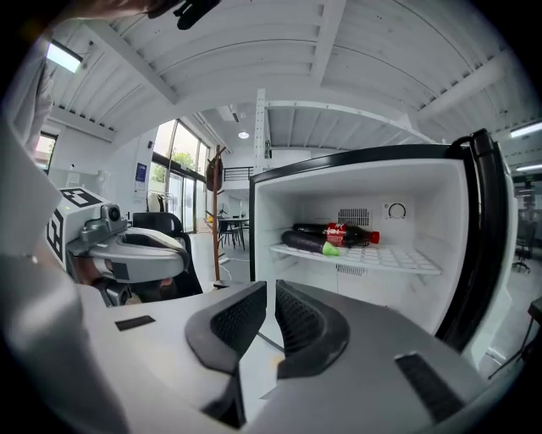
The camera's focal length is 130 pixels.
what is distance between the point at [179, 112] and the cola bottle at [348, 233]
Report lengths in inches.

The distance from the point at [179, 112] to the cola bottle at [348, 233] is 91 in.

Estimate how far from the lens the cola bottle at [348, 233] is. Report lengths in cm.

Looking through the camera, the cola bottle at [348, 233] is about 28 cm away.

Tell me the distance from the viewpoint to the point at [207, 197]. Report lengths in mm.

The depth of the point at [207, 197] is 5611 mm.

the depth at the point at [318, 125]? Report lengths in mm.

Measured from the camera, the point at [318, 125] is 832 mm away.

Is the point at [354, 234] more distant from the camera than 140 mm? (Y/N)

Y

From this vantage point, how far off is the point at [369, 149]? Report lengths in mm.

The camera sees the point at [369, 149] at a depth of 141 mm.

